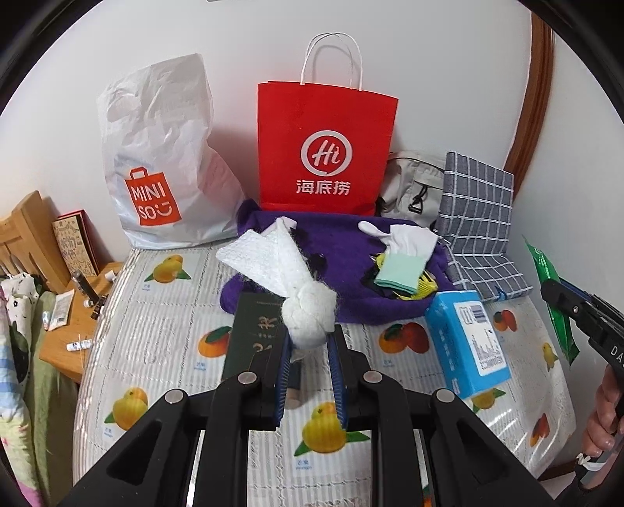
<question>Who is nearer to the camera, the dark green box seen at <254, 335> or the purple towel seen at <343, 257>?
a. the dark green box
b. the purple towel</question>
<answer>a.</answer>
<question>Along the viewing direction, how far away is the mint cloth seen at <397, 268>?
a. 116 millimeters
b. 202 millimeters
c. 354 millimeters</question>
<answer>c.</answer>
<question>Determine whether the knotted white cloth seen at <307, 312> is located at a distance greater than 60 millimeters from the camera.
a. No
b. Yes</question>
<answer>b.</answer>
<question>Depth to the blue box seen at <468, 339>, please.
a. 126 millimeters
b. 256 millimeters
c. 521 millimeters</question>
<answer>b.</answer>
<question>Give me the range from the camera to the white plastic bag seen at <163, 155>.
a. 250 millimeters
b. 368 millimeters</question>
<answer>a.</answer>
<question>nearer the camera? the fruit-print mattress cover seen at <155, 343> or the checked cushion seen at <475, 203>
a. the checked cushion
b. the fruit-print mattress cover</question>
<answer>b.</answer>
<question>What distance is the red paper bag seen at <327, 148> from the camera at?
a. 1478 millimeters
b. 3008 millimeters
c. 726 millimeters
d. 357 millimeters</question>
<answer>d.</answer>
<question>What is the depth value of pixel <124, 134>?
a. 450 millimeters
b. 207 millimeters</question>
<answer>b.</answer>
